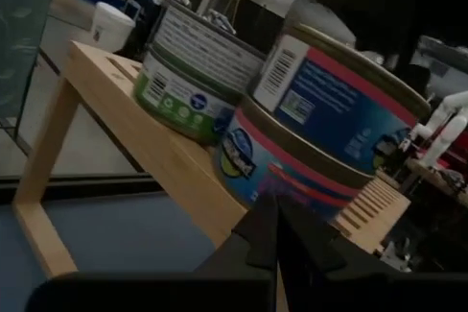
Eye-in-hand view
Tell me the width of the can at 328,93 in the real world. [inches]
1.6 in

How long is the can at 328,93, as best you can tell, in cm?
7.1 cm

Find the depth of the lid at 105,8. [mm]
3406 mm

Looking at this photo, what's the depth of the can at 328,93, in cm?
12.9 cm

